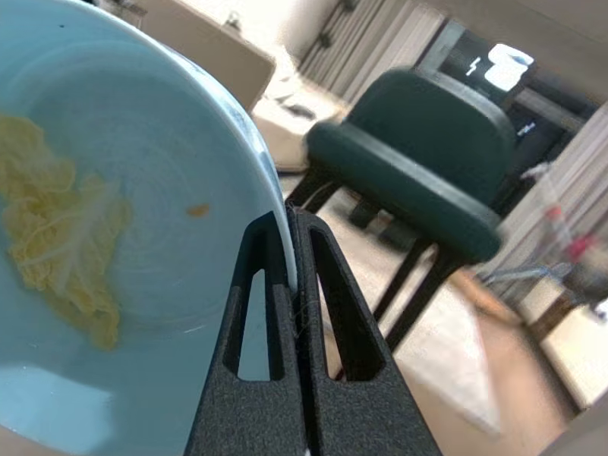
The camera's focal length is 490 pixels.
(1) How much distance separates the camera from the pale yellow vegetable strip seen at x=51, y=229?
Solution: 0.16 m
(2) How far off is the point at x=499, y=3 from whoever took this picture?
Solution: 0.59 m
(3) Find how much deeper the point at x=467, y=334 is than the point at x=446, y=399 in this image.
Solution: 0.74 m
